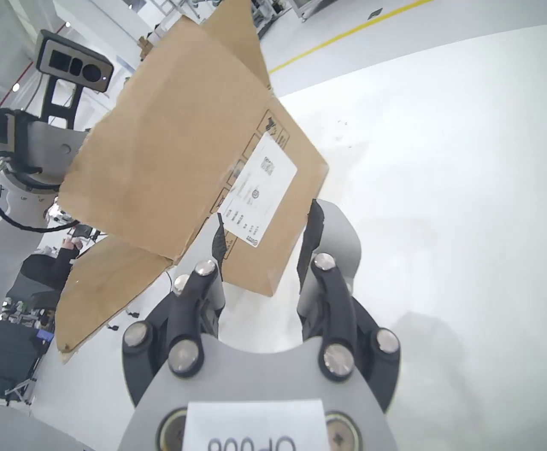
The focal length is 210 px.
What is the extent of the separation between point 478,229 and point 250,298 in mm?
287

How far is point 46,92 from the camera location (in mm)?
195

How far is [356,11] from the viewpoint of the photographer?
1.858m

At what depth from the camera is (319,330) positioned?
67 millimetres

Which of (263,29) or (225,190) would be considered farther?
(263,29)

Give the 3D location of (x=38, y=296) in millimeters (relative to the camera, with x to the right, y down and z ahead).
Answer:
(-1785, 619, 1526)

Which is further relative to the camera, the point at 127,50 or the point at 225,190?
the point at 127,50

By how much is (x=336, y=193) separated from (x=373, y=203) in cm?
6.0

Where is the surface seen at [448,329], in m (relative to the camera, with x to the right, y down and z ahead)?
(0.158, 0.094, 0.159)

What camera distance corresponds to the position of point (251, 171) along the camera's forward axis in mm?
245

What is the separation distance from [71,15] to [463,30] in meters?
5.159

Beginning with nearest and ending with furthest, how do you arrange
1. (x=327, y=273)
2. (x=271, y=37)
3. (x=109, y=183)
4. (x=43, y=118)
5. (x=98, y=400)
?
(x=327, y=273), (x=109, y=183), (x=43, y=118), (x=98, y=400), (x=271, y=37)

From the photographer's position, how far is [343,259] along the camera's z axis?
8.4 cm

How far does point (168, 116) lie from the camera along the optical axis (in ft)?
0.600

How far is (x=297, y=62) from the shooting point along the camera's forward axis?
220.1 centimetres

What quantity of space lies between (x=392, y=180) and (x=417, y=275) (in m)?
0.123

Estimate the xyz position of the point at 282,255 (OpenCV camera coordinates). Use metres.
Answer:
(0.026, 0.052, 0.295)

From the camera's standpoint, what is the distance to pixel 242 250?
9.98 inches

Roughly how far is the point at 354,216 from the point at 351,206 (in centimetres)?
1.6

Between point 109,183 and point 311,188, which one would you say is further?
point 311,188

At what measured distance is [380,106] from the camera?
1.067 feet

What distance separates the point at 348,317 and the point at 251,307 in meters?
0.265

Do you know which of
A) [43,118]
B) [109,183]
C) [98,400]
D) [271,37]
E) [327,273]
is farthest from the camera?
[271,37]
